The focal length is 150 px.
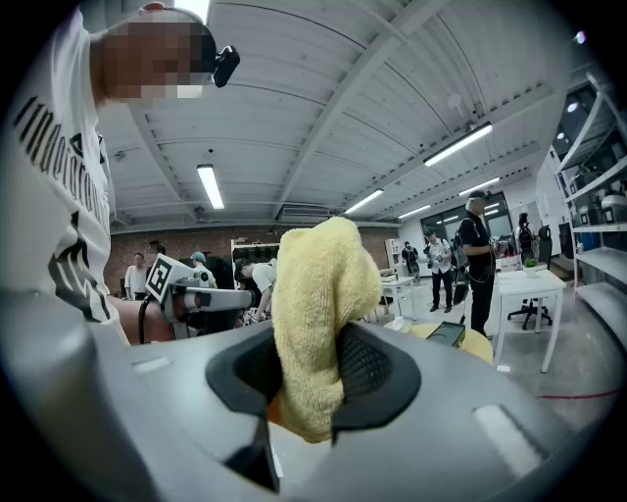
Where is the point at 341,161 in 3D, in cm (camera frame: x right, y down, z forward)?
(45.8, -149.7, 237.8)

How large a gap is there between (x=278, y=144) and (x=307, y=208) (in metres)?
2.012

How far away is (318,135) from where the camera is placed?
5.085ft

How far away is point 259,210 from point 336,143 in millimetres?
2661

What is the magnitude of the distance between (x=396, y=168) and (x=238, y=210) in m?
3.862

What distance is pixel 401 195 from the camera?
13.394ft

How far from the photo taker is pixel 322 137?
5.180ft

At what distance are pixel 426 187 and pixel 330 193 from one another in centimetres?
294.9

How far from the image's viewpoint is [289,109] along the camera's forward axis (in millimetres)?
1301

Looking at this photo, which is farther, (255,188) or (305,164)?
(255,188)

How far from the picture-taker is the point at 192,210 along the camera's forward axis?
111.04 inches

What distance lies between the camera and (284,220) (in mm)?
4006

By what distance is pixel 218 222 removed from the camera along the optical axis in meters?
3.477

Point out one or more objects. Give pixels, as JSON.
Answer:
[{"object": "fluffy yellow cloth", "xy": [318, 303]}]

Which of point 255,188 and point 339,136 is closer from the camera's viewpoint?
point 339,136

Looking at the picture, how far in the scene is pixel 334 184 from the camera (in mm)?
3150

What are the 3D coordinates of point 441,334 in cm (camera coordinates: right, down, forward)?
(67.6, 47.5, 57.9)

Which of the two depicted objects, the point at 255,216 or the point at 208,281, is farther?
the point at 255,216
